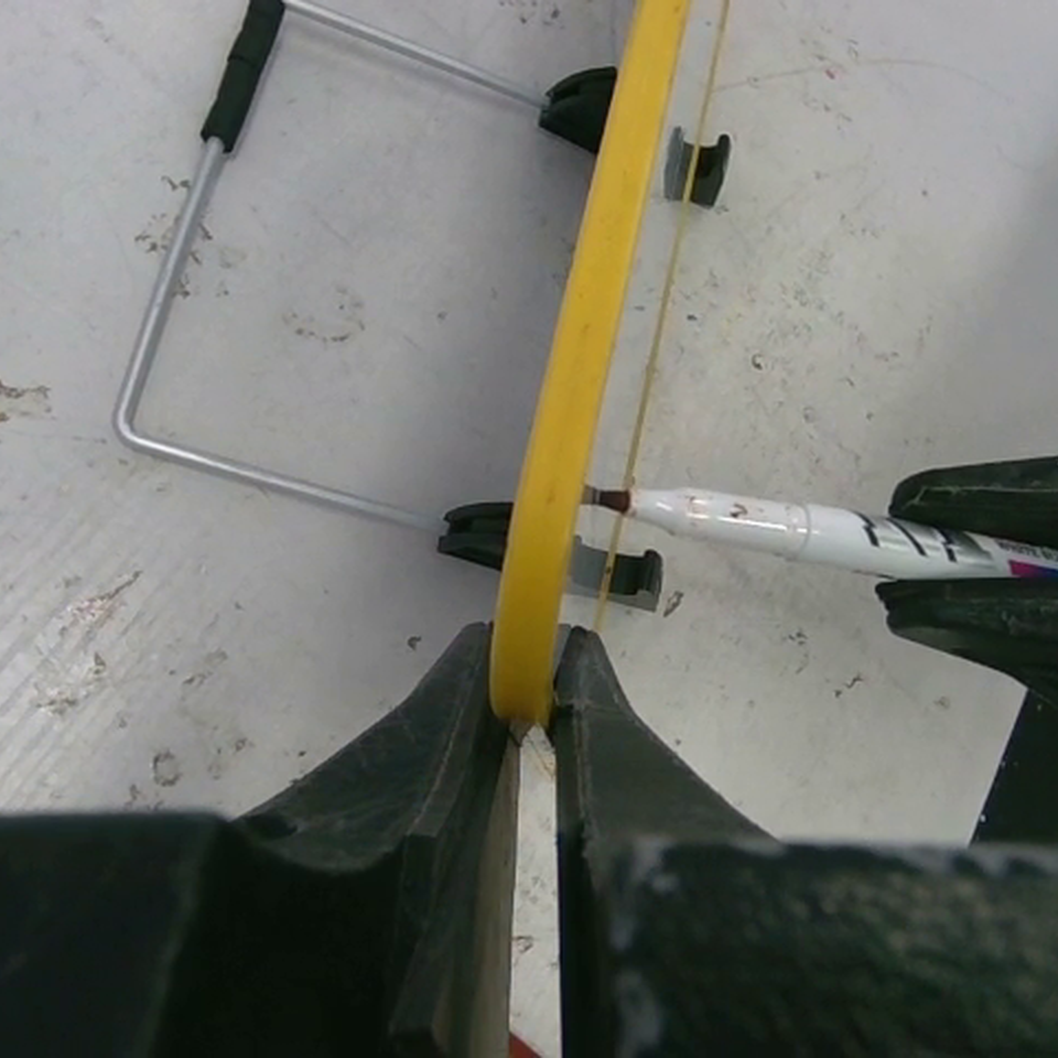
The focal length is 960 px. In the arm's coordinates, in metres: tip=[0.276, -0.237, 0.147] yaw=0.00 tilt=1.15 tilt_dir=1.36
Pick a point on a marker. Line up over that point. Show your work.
Marker: at (871, 545)
Going straight down, the gripper lands at: (339, 694)
Offset right in the image ≈ 0.047 m
Offset up in the image ≈ 0.017 m
Image right, in the arm's axes = (cos(yaw), sin(yaw)) = (cos(0.00), sin(0.00)) = (1.000, 0.000)
Image up, in the arm's axes = (-sin(yaw), cos(yaw)) = (0.000, 1.000)
Move = offset right · image right + offset up · image up = 0.047 · (1.000, 0.000) + 0.017 · (0.000, 1.000) = (0.047, 0.017) m
Target = tip + move = (0.276, -0.237) + (0.047, 0.017) = (0.323, -0.220) m
Distance to move = √(0.047² + 0.017²) = 0.050 m
Already lined up (within 0.02 m)? 0.050 ≥ 0.02, so no
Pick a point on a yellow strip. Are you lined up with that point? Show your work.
Yellow strip: at (547, 501)
Going straight down, the gripper lands at: (339, 694)
Offset right in the image ≈ -0.022 m (as if seen from straight overhead; perspective puts the point's pixel right of the landing spot)
Offset up in the image ≈ 0.008 m
Image right, in the arm's axes = (cos(yaw), sin(yaw)) = (cos(0.00), sin(0.00)) = (1.000, 0.000)
Image up, in the arm's axes = (-sin(yaw), cos(yaw)) = (0.000, 1.000)
Move = offset right · image right + offset up · image up = -0.022 · (1.000, 0.000) + 0.008 · (0.000, 1.000) = (-0.022, 0.008) m
Target = tip + move = (0.276, -0.237) + (-0.022, 0.008) = (0.254, -0.229) m
Distance to move = √((-0.022)² + 0.008²) = 0.023 m
Lined up (within 0.02 m)? 0.023 ≥ 0.02, so no
